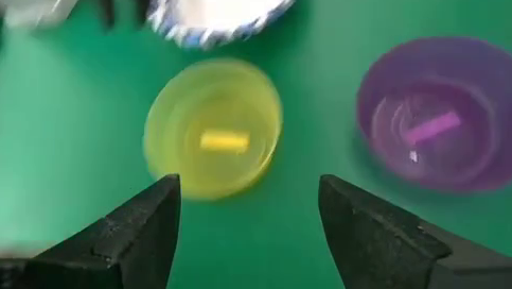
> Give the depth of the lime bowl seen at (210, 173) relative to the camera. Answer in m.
0.306 m
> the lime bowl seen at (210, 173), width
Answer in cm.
11.9 cm
